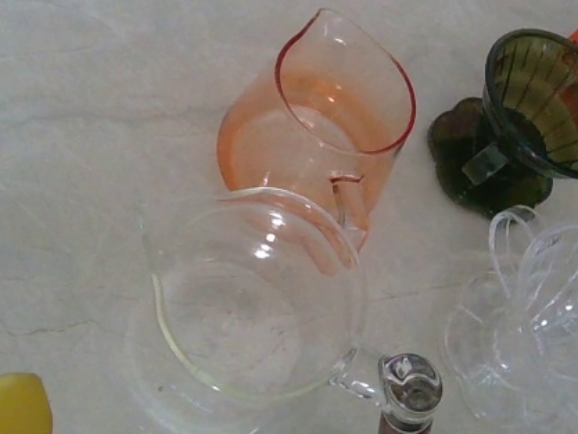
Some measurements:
**quick q: the point at (146, 400) farther from cam than the point at (251, 218)?**
no

**From the camera, how far is the point at (54, 36)? Use cm. Use a full sentence.**
The distance from the camera to the point at (54, 36) is 32.8 cm.

**Find the real distance, not the image one, between the point at (146, 400) and the point at (485, 168). Use cm. Use a full sentence.**
Measured point to point, the point at (146, 400) and the point at (485, 168) are 21.3 cm apart.

**Camera-to-point at (82, 135) range? Use cm. Use a full sentence.**
The distance between the lens and the point at (82, 135) is 30.8 cm.

**Measure how far the point at (10, 2) and the point at (251, 218) are from each other. Use cm. Use a full sentence.**
The vector from the point at (10, 2) to the point at (251, 218) has a length of 19.6 cm.

**Given 18 cm, is the point at (433, 316) nearer the camera than that?**
no

**Tell me if the point at (10, 2) is nearer to the camera than 20 cm.**
no

**Please estimate how far the point at (82, 135) lies from the point at (433, 316). Use cm. Use a full sentence.**
The vector from the point at (82, 135) to the point at (433, 316) has a length of 22.9 cm.

